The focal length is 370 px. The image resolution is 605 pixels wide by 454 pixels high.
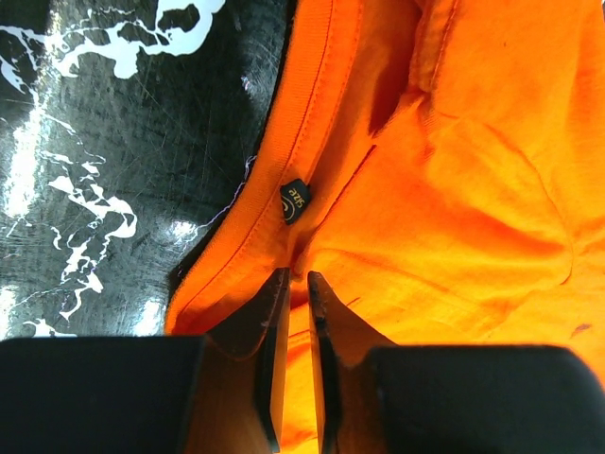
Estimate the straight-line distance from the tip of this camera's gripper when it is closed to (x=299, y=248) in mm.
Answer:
14

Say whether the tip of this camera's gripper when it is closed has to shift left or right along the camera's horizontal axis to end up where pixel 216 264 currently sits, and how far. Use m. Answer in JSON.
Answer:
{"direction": "left", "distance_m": 0.034}

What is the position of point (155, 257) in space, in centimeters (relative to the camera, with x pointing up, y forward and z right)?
(-1.1, 14.4, -5.8)

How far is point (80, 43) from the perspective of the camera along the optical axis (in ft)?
0.33

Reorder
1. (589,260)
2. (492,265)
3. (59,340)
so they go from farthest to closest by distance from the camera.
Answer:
(589,260) > (492,265) > (59,340)

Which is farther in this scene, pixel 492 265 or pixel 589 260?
pixel 589 260

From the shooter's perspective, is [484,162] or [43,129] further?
[484,162]

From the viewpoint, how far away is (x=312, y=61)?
118mm

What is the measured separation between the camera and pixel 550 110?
14.0 cm

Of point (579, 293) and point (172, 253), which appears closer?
point (172, 253)

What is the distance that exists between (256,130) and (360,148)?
39 mm

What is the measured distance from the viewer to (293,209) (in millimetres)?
143

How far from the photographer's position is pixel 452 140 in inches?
5.34

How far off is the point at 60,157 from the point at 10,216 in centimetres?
2.7

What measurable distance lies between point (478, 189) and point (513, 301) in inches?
4.86

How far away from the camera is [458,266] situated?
194mm

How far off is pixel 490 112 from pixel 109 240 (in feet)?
0.48

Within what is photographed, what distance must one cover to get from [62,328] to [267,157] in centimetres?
11.0

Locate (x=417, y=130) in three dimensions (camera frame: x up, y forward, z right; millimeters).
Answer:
(35, 130, 40)

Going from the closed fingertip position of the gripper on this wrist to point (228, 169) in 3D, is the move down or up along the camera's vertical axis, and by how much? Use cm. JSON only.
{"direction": "up", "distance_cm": 4.1}

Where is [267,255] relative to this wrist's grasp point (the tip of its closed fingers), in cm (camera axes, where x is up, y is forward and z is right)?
(0.9, 0.7, -1.4)

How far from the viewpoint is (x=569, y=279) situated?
0.803 ft

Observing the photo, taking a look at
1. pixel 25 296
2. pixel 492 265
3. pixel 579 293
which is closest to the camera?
pixel 25 296

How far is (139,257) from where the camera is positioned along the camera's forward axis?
14.2 cm

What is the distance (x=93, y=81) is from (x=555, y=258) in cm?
23.8

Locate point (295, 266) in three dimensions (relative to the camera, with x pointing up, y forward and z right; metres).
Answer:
(-0.016, 0.161, -0.004)

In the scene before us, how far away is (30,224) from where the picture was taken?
0.12 meters
